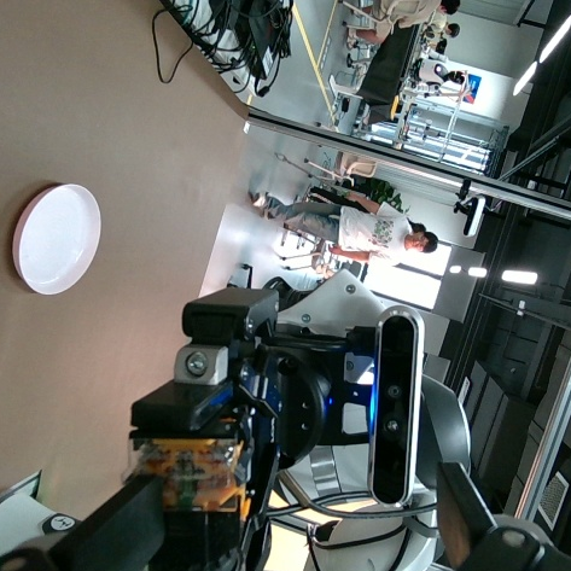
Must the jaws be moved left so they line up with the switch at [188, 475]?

Yes.

